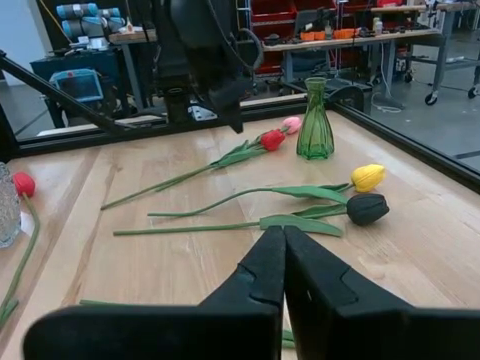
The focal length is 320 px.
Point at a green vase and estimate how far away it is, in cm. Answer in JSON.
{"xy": [313, 120], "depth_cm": 52.5}
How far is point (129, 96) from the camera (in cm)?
277.7
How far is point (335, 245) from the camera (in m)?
0.351
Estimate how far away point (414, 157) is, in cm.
52.3
